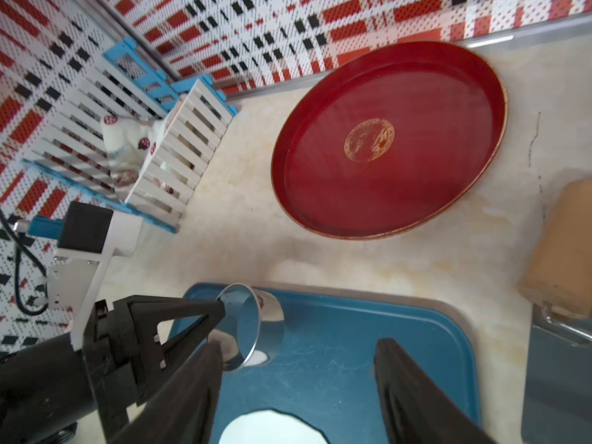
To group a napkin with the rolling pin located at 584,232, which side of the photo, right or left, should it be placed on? right
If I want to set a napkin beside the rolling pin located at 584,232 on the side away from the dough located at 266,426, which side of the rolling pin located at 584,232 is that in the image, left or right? right
